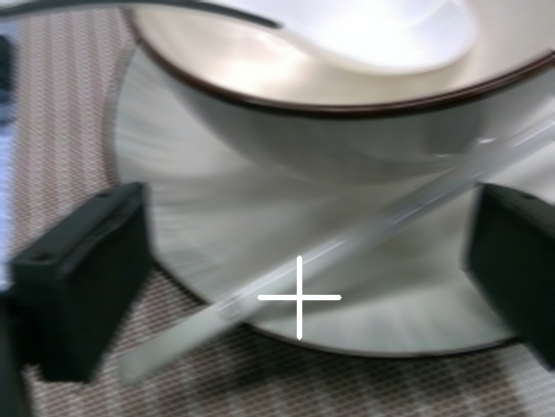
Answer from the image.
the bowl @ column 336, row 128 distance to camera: 6.6cm.
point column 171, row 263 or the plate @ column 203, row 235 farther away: The plate @ column 203, row 235.
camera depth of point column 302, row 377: 11.4cm.
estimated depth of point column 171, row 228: 11.9cm.
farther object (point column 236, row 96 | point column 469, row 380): Point column 469, row 380.
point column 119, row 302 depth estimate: 8.1cm.
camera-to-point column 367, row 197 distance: 13.3cm.
